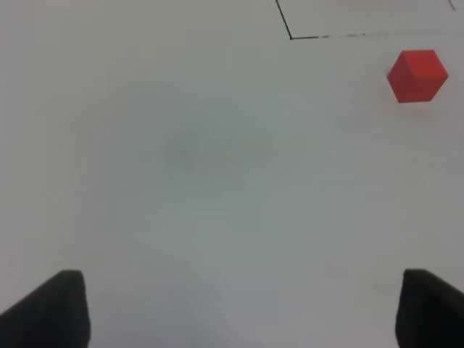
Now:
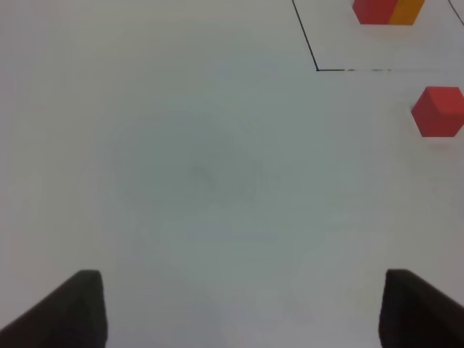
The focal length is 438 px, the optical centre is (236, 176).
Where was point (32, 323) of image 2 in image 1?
on the gripper
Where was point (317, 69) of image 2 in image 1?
[291, 38]
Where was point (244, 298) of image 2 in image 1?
[227, 279]
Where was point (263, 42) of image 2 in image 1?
[233, 11]
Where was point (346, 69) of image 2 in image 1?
[320, 36]
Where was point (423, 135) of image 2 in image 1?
[399, 101]
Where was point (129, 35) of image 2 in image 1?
[91, 10]
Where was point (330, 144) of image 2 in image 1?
[307, 116]
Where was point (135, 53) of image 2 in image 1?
[99, 29]
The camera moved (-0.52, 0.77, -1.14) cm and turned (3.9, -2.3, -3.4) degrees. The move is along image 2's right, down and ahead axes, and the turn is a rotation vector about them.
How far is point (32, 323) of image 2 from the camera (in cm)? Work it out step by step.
In image 1: it moves with the camera, so can't triangulate
Depth ~ 9.0 cm
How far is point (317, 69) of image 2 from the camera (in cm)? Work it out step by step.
In image 1: (291, 38)
Lens distortion: small
With the camera's turn undone = (291, 38) rotated by (-3.9, 2.3, 3.4) degrees = (315, 73)
Disparity in y = 73 - 69 = 4 px, too small to triangulate
Depth ~ 54.8 cm
